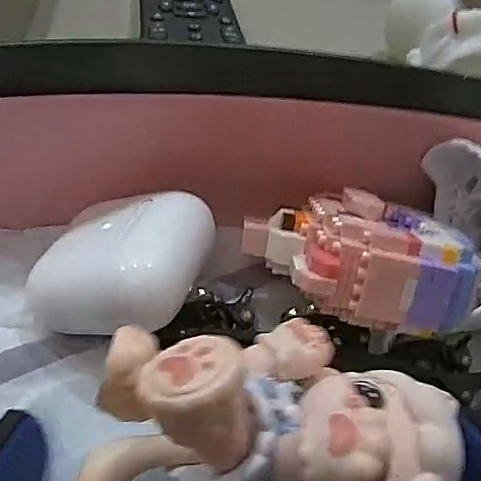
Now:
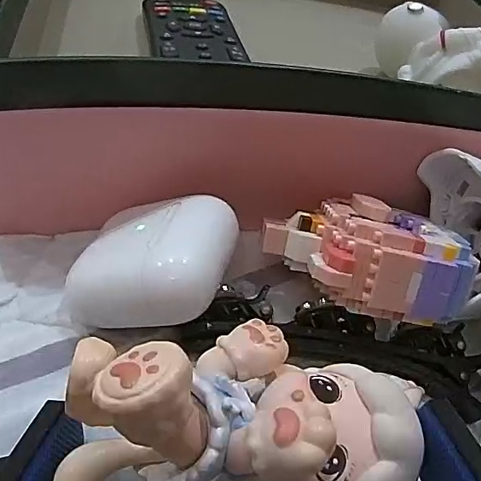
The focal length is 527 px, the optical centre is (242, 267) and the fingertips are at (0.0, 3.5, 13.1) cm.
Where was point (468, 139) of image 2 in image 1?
[479, 130]
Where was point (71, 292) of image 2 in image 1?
[33, 293]
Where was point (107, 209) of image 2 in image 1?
[77, 203]
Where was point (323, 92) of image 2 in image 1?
[322, 77]
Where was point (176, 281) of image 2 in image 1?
[144, 284]
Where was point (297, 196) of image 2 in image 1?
[283, 191]
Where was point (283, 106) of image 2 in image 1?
[277, 92]
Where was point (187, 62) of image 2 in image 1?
[174, 45]
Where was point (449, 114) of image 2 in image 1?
[459, 103]
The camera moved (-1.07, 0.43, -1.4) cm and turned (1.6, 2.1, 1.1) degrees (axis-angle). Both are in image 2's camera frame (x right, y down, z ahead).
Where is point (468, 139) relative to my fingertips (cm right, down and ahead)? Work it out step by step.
Match in image 1: (479, 130)
Lens distortion: noticeable, but triangulation still works here
With the camera's turn undone = (479, 130) rotated by (-1.6, -2.1, -1.1) degrees = (452, 143)
Parallax in x = 452 - 468 = -16 px
Pixels from centre = 452 - 242 = 210 px
Depth = (focal length * move right - pixels from centre * move ahead) / parallax = (527 * (-1.07) - 210 * (-1.4)) / (-16) = (-563.89 - (-294)) / (-16) = -269.89 / (-16) = 16.9 cm
Right of the camera ~ 7.9 cm
Down from the camera ~ -4.5 cm
From the fingertips = (right, down, depth) - fingertips = (7.9, -4.5, 16.9) - (0.0, 3.5, 13.1) = (7.9, -8.0, 3.8) cm
Between the fingers? no
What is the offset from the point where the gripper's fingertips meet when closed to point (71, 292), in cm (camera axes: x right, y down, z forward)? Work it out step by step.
Match in image 1: (33, 293)
Lens distortion: too large to triangulate
Depth ~ 13.1 cm
Right of the camera ~ -4.4 cm
Down from the camera ~ 0.6 cm
From the fingertips = (right, down, depth) - fingertips = (-4.4, 0.6, 13.1) - (0.0, 3.5, 13.1) = (-4.4, -2.9, 0.0) cm
Between the fingers? no
